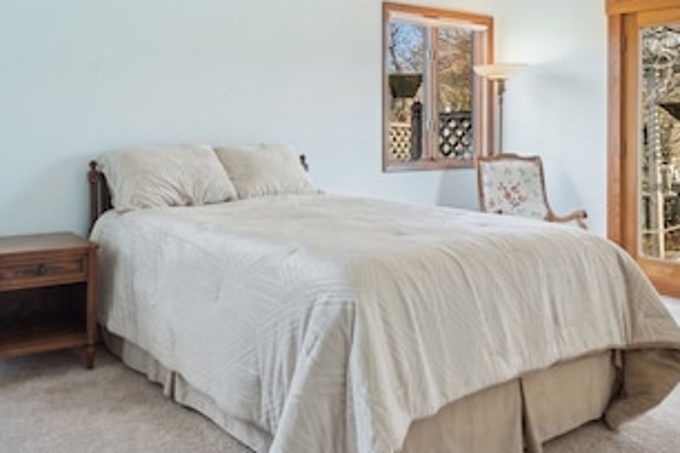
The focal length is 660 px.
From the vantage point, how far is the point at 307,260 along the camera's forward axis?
85.6 inches

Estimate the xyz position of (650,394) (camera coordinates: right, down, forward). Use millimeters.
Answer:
(1154, 619, 2889)

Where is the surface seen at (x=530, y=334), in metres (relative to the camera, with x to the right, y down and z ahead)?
(0.62, 0.35, 2.46)

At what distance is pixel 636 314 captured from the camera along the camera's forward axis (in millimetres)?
2811

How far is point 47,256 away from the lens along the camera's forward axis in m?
2.91

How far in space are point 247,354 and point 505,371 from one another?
84cm

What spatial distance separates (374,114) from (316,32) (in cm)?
80

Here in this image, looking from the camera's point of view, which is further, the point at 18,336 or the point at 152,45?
the point at 152,45

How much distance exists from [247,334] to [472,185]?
12.6 feet

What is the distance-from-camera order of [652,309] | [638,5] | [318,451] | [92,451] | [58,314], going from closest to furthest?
[318,451] < [92,451] < [652,309] < [58,314] < [638,5]

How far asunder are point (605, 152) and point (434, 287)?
140 inches

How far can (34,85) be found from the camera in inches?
129

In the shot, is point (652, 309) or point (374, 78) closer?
point (652, 309)

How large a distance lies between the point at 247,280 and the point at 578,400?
136 cm

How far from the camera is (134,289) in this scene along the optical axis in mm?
3001

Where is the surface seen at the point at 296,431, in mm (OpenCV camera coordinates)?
(-138, 569, 1956)

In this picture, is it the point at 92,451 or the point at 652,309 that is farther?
the point at 652,309

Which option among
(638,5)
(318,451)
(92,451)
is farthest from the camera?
(638,5)

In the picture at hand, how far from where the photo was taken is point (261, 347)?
224 centimetres

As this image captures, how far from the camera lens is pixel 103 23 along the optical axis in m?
3.48

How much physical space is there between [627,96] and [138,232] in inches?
150

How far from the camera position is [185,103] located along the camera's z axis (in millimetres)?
3909

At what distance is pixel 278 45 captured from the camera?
436 cm
